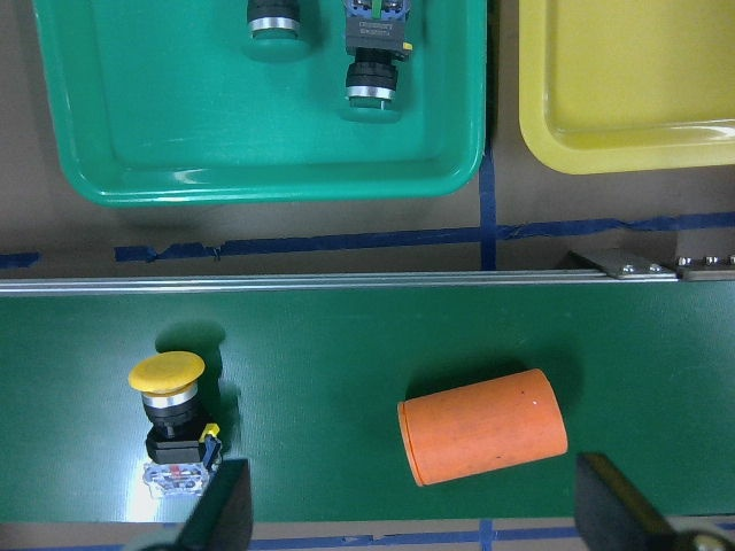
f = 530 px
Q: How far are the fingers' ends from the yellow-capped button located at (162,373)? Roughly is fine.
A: 0.18 m
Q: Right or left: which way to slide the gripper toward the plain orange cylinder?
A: Right
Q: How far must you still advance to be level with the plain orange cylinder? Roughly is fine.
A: 0.11 m
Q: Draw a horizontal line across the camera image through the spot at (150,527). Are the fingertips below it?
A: No
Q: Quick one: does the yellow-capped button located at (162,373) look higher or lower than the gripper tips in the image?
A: Higher
